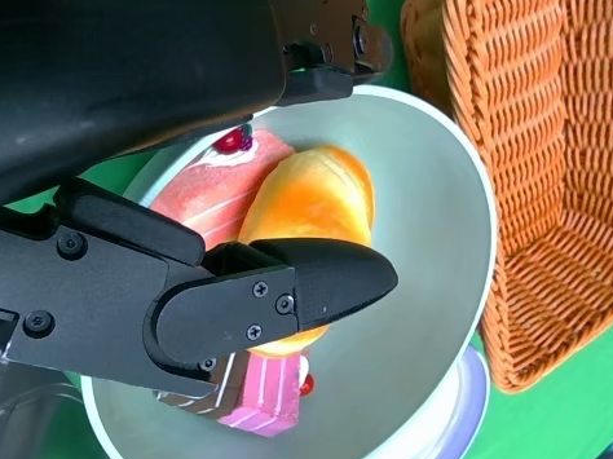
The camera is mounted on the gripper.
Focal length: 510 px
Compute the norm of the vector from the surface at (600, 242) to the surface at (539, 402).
23.8 centimetres
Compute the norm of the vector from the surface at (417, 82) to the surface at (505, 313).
14.6 centimetres
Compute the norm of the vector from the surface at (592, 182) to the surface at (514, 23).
14.9 centimetres
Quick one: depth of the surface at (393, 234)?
29.9 centimetres
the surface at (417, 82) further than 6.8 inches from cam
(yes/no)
yes
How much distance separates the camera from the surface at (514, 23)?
32.1 centimetres
